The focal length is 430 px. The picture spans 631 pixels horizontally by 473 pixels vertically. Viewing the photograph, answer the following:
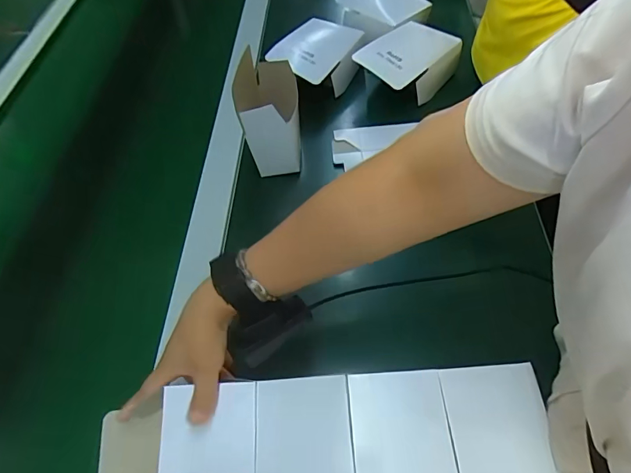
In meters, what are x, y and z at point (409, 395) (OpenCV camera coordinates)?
(0.082, 0.138, 0.373)

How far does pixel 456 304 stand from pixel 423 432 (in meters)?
0.171

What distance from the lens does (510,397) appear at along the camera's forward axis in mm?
364

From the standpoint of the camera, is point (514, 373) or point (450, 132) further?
point (514, 373)

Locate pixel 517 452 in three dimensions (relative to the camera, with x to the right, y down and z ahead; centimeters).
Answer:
(16.1, 17.3, 34.4)

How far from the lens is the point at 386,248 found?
0.349m

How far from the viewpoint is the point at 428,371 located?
379mm

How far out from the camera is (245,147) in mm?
565

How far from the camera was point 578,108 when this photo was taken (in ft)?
0.682

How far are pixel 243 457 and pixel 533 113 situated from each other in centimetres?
33.2

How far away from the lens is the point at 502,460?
34.3 cm

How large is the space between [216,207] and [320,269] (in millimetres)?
330

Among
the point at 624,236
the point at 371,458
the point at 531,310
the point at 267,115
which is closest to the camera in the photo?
the point at 624,236

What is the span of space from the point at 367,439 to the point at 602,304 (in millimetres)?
220

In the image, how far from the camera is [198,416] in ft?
1.161

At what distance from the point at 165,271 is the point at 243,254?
83.0cm

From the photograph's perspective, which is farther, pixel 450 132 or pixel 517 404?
pixel 517 404

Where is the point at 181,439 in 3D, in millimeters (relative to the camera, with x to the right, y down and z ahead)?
(-114, 172, 363)

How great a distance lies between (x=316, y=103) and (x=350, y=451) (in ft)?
1.697

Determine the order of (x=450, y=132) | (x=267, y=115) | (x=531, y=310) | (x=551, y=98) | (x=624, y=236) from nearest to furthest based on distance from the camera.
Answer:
(x=624, y=236)
(x=551, y=98)
(x=450, y=132)
(x=531, y=310)
(x=267, y=115)

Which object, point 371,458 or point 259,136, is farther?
point 259,136

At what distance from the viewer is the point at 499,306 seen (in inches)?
18.79

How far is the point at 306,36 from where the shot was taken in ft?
2.293
